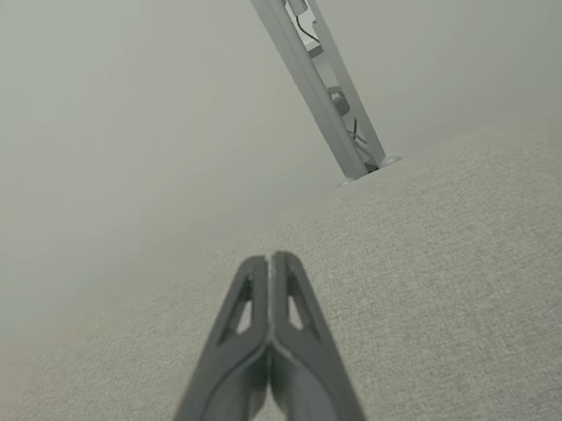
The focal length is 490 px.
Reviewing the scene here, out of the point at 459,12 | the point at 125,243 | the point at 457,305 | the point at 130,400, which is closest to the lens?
the point at 457,305

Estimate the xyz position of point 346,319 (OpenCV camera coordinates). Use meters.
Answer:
(0.038, 0.063, 0.282)

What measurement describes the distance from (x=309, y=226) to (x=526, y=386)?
233 millimetres

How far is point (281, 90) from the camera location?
2.309ft

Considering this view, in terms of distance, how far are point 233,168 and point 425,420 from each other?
0.592 meters

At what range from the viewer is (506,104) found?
2.285ft

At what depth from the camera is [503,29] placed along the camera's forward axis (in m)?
0.649

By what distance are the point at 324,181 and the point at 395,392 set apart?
0.555 metres

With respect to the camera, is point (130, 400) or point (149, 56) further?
point (149, 56)

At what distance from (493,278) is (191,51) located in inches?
21.69

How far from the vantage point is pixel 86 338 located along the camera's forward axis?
1.469ft

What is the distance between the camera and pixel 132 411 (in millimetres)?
311

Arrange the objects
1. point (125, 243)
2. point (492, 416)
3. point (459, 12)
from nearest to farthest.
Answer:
1. point (492, 416)
2. point (459, 12)
3. point (125, 243)

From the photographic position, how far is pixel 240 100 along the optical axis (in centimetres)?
71.2

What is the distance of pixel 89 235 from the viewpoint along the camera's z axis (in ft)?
2.704

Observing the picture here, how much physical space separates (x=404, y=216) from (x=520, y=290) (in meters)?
0.119

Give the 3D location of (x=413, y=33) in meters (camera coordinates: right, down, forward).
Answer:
(0.177, -0.236, 0.660)

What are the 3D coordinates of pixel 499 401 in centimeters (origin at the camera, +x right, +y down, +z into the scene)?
(8.9, 7.9, 19.8)

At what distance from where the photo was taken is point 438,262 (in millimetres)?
286

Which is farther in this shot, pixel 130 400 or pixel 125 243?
pixel 125 243

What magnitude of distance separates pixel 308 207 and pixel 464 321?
0.760 ft

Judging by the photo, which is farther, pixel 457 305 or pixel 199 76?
pixel 199 76

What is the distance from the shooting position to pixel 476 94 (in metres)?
0.696
